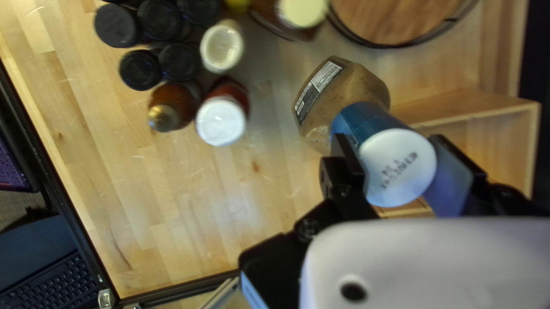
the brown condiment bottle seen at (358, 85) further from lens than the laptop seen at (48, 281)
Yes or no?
No
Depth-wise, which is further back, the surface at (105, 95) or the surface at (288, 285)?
surface at (105, 95)
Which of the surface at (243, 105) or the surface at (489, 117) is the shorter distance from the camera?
surface at (243, 105)
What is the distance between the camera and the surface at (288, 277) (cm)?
9.5
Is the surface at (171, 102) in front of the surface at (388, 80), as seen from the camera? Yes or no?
Yes
